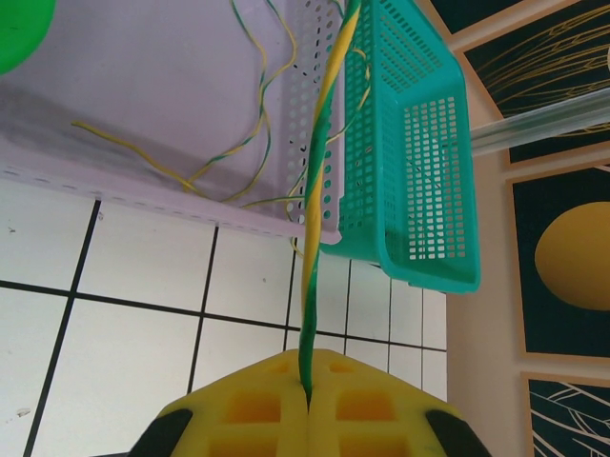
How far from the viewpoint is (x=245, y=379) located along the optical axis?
0.075 m

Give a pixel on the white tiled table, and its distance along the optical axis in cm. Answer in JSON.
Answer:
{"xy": [125, 276], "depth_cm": 27.1}

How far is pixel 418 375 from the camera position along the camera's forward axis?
56.8cm

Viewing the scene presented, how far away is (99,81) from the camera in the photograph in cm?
27.3

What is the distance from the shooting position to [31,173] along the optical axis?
0.175 meters

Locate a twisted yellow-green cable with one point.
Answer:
(315, 183)

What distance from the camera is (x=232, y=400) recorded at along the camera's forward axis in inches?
2.75

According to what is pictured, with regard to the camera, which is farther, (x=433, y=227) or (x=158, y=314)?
(x=433, y=227)

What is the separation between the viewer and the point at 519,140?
0.720 m

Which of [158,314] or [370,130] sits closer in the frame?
[158,314]

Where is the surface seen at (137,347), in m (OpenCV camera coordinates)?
(-0.119, 0.085, 0.271)

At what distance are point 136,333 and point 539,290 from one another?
25.08 inches

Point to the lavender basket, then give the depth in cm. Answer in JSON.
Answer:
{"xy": [144, 86], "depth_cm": 29.8}

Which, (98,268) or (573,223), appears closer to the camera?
(98,268)

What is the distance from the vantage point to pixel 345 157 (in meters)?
0.394

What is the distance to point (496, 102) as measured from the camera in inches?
26.74

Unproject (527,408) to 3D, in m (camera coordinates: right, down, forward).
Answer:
(0.359, 0.286, 0.597)

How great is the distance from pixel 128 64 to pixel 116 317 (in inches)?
7.59

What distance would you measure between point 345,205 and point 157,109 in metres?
0.196

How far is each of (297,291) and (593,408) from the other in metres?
0.496

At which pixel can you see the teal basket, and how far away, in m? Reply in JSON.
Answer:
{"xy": [419, 143], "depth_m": 0.594}
